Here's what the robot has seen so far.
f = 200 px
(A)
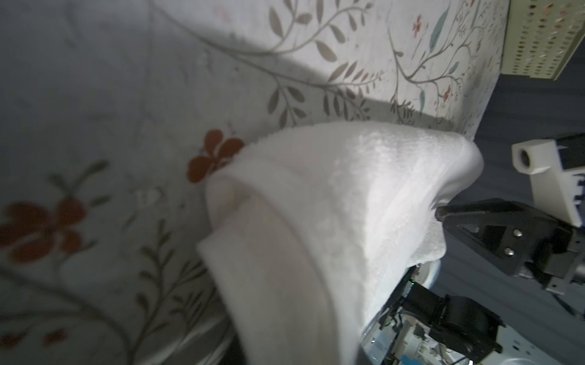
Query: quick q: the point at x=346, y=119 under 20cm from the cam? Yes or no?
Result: yes
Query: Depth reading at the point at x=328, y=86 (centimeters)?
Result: around 8.1cm
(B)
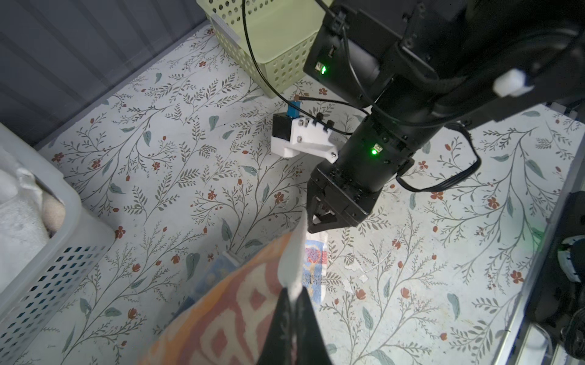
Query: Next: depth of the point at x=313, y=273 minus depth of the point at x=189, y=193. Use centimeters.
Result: around -4.8cm
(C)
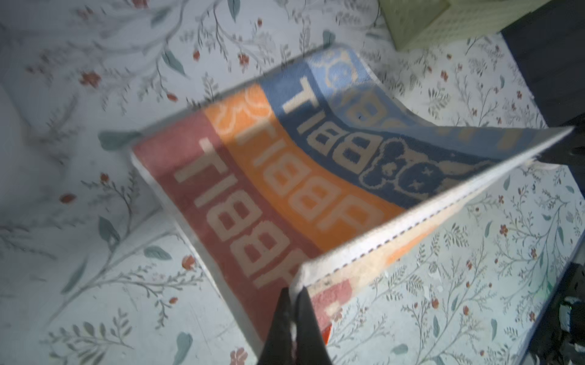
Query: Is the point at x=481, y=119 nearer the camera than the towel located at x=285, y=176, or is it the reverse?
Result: the towel located at x=285, y=176
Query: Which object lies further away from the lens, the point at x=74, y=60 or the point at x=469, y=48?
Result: the point at x=469, y=48
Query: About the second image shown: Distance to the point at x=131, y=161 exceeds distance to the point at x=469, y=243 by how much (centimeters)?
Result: around 6.8cm
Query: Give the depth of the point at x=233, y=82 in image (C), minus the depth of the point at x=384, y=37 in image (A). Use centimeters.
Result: 12.2cm
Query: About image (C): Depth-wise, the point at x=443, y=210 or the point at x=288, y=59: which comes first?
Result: the point at x=443, y=210
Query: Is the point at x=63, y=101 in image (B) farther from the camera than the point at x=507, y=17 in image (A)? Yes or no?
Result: yes
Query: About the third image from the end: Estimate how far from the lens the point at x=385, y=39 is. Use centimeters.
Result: around 9.8cm
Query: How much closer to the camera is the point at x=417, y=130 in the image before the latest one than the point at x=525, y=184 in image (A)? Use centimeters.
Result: 34.6cm
